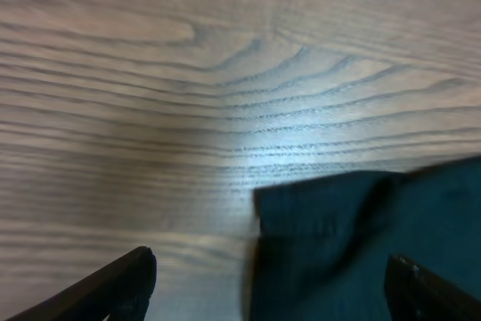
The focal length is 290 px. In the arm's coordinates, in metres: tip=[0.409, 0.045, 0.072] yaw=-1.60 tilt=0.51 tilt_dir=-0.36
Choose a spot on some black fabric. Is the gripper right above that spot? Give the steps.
Black fabric: pixel (462, 214)
Spot straight below the gripper: (246, 220)
Gap right in the image ≈ 0.149 m
Gap up in the image ≈ 0.000 m
Image right, in the arm's axes = (cos(yaw), sin(yaw)) = (cos(-1.60), sin(-1.60)) = (-0.029, -1.000)
Image up, in the arm's axes = (-sin(yaw), cos(yaw)) = (1.000, -0.029)
Move = gap right · image right + gap up · image up = 0.149 · (-0.029, -1.000) + 0.000 · (1.000, -0.029) = (-0.004, -0.149) m
Target = tip + move = (0.409, 0.045) + (-0.004, -0.149) = (0.405, -0.104) m
Distance to move = √((-0.004)² + (-0.149)²) = 0.149 m
Lined up (within 0.02 m)? 0.149 ≥ 0.02, so no
